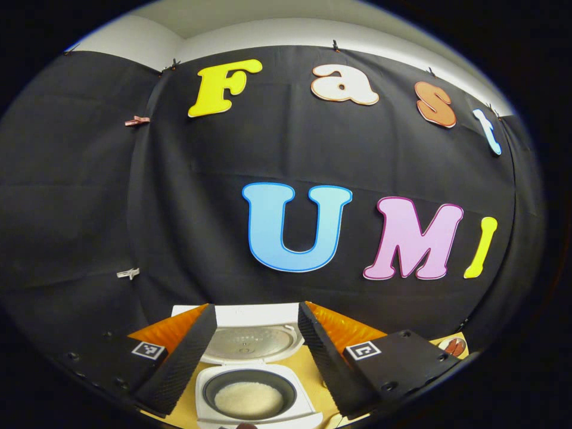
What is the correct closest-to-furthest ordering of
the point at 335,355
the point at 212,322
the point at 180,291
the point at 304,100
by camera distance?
1. the point at 335,355
2. the point at 212,322
3. the point at 304,100
4. the point at 180,291

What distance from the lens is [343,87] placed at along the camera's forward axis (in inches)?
19.56

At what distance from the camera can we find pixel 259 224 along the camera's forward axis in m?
0.59

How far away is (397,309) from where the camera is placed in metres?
0.53

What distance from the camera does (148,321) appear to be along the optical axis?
563 millimetres

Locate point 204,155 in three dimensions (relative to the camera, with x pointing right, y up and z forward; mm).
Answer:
(-272, 233, 583)

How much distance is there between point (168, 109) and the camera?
56.3 centimetres

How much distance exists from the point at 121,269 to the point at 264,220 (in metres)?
0.62

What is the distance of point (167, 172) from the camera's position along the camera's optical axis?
0.57 m

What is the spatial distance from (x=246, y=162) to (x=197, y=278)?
1.627 feet

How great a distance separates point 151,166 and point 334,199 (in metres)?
0.67

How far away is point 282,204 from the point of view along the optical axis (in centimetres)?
57.5

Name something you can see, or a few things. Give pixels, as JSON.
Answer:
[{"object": "rice cooker", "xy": [254, 393]}]

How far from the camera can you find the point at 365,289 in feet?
1.81

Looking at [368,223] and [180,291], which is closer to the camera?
[368,223]

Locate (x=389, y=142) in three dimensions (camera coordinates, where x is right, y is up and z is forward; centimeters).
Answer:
(33.4, 25.3, 49.2)

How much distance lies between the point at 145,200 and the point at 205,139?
35.4cm
